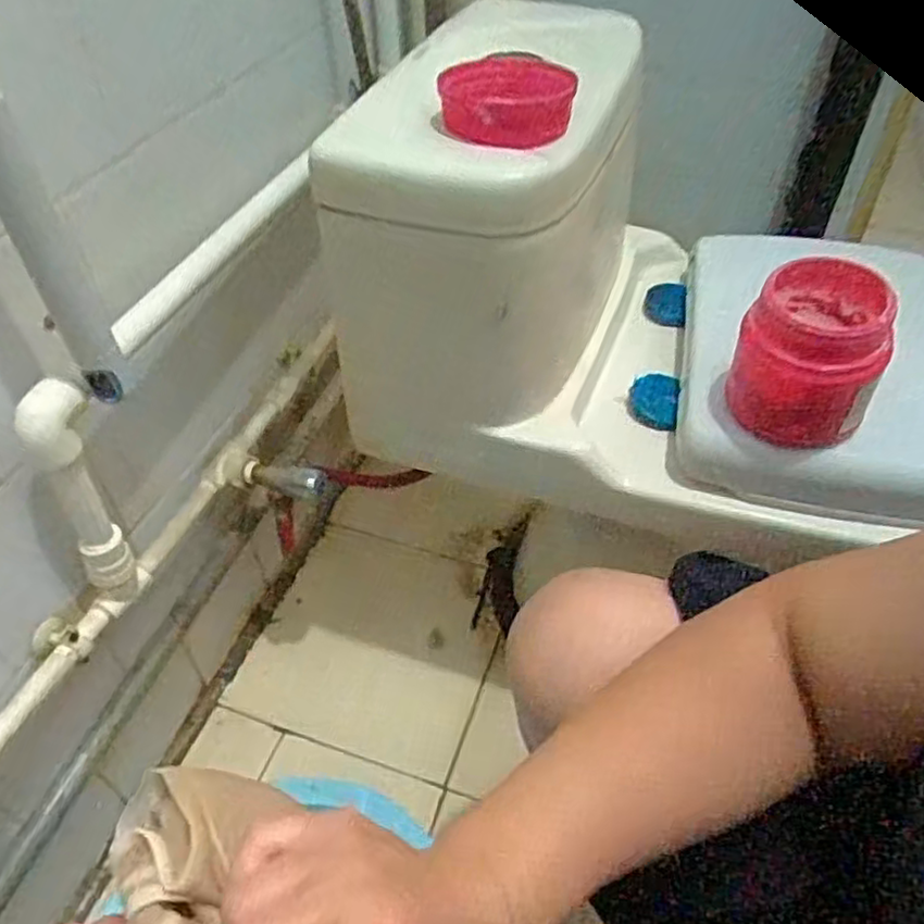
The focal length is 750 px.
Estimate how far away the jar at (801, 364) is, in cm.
54.1
